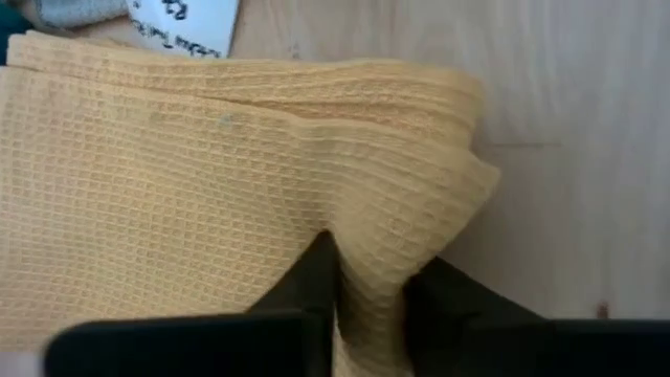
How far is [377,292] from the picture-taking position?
82 mm

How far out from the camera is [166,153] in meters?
0.121

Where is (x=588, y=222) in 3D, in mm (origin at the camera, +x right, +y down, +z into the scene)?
(67, 8, 89)

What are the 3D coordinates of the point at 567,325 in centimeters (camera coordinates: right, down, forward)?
(2.5, 1.4, 3.6)

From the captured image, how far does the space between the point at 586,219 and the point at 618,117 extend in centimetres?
2.7

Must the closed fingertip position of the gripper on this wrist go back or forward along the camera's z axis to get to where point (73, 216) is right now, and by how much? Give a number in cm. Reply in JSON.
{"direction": "forward", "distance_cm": 2.1}

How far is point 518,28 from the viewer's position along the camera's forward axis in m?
0.093

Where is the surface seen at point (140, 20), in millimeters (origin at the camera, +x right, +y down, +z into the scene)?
(-77, -67, 132)

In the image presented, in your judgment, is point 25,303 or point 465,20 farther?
point 25,303

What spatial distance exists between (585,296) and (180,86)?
14.0 centimetres

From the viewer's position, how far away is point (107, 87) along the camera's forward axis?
0.123 meters

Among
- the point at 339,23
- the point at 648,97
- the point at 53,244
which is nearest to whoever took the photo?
the point at 648,97

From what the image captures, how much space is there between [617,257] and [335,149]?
8.0 centimetres

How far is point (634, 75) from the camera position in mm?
86

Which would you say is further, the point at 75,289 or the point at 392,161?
the point at 75,289

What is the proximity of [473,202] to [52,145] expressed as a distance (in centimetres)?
15.0

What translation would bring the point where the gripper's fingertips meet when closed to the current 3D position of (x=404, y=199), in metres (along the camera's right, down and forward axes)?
(0.006, -0.016, -0.027)

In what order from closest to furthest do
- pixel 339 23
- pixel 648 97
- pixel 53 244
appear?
pixel 648 97 < pixel 339 23 < pixel 53 244

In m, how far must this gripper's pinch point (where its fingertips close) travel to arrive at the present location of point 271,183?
0.038

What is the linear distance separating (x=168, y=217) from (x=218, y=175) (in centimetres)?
2.7

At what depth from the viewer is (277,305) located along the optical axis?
2.43 inches

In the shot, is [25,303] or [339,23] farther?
[25,303]

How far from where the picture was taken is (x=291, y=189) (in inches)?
4.28

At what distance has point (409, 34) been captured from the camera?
4.02 inches

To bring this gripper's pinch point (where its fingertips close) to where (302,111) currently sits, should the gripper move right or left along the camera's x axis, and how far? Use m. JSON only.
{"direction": "left", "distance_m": 0.021}

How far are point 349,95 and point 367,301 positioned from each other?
58 mm

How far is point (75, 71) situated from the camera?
126 mm
